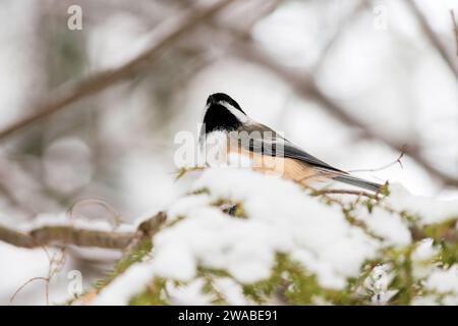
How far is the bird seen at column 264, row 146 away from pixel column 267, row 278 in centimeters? 25
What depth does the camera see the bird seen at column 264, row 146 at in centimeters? 60
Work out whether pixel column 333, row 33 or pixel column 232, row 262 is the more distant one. pixel column 333, row 33
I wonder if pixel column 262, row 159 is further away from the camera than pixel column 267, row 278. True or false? true
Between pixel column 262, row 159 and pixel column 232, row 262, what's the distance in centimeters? 23
